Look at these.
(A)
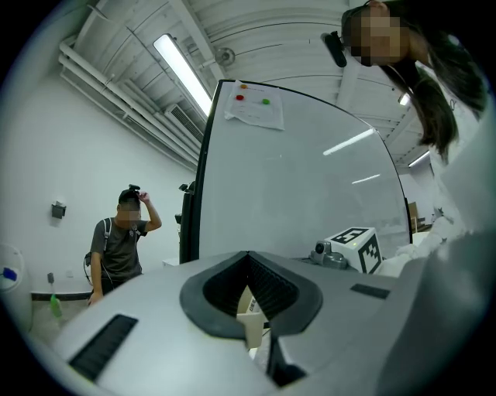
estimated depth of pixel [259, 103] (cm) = 40.3
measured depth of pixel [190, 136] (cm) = 167.8
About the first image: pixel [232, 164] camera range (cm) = 31.0
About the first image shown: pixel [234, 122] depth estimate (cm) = 35.3
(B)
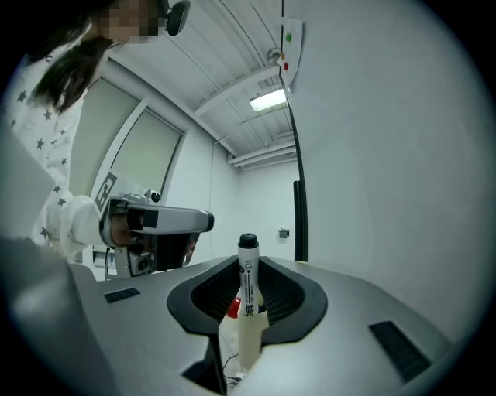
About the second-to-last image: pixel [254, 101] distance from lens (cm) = 40.4
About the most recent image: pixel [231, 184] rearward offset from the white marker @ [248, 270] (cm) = 269.9
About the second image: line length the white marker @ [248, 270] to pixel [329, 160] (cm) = 19.1
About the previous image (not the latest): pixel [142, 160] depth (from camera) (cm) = 131.5
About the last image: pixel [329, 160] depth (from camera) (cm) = 15.9
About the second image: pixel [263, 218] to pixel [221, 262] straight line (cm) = 251.6
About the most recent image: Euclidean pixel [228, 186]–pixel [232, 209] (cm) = 57.5
